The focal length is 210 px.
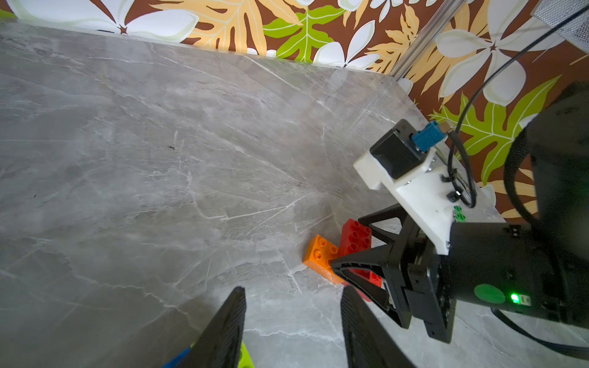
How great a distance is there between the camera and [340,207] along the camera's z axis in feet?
1.020

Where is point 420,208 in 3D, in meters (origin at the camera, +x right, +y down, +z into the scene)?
(0.095, 0.019, 0.154)

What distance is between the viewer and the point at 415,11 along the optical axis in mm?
542

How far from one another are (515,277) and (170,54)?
460 mm

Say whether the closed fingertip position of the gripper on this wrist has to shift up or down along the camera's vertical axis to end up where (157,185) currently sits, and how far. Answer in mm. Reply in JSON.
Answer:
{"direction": "up", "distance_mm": 46}

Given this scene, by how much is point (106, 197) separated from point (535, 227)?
0.352 metres

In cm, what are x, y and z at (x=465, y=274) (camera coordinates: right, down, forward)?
(12.3, 6.2, 14.7)

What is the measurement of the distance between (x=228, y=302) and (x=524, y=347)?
0.492 metres

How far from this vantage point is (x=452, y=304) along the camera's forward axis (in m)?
0.161

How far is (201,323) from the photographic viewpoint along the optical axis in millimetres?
183

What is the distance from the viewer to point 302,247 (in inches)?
10.08

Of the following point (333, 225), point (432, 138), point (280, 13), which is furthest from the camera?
point (280, 13)

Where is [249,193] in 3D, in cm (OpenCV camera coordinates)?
(-5.6, 1.5, 26.4)

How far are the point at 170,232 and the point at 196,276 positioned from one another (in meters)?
0.049

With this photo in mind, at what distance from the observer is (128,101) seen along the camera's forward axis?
26.1 centimetres

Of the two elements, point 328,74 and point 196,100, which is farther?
point 328,74

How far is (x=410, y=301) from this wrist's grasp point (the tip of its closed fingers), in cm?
11.4

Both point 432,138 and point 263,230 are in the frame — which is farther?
point 263,230

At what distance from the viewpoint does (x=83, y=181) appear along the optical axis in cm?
20.1

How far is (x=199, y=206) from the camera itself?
0.759ft

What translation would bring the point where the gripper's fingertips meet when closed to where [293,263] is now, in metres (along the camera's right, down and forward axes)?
(0.000, 0.040, 0.147)

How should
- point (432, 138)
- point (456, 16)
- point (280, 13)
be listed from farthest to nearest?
1. point (456, 16)
2. point (280, 13)
3. point (432, 138)

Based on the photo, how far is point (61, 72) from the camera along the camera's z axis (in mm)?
245

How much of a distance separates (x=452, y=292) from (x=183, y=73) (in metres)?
0.408

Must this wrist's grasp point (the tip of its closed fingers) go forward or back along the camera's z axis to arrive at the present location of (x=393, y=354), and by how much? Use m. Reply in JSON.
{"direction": "back", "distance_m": 0.036}

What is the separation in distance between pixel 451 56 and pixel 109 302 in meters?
0.837
